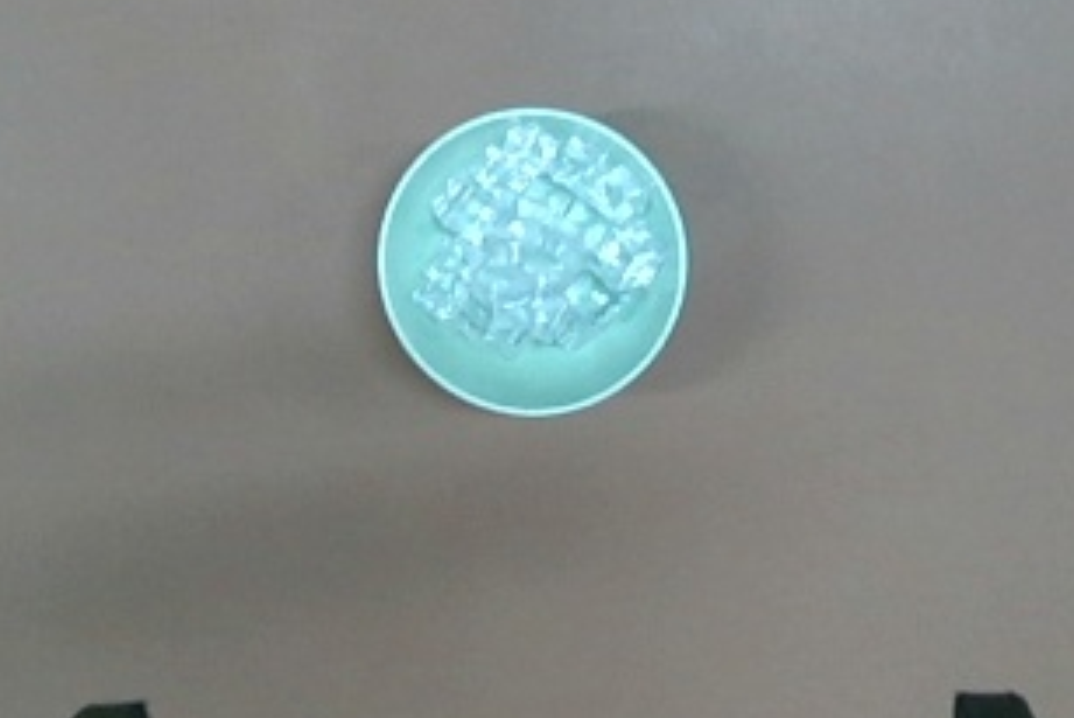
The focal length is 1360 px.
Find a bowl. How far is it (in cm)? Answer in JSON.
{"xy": [537, 387], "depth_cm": 60.6}
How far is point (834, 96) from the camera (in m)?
0.631
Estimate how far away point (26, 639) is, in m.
0.658
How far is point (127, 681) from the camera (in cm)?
66.0
